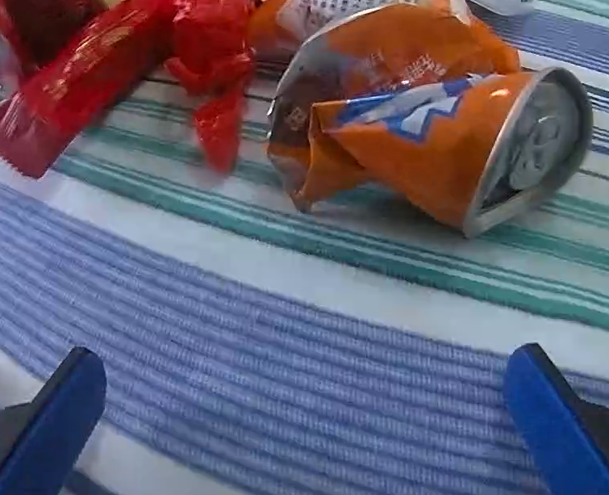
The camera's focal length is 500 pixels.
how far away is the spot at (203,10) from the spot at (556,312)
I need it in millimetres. ~155 mm.
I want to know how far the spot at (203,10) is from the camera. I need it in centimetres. ~16.4 cm.
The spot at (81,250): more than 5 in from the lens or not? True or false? True.
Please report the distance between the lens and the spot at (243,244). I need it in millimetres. ~148 mm.
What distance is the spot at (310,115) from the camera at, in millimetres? ~136 mm.
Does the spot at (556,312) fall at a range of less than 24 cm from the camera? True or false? True.
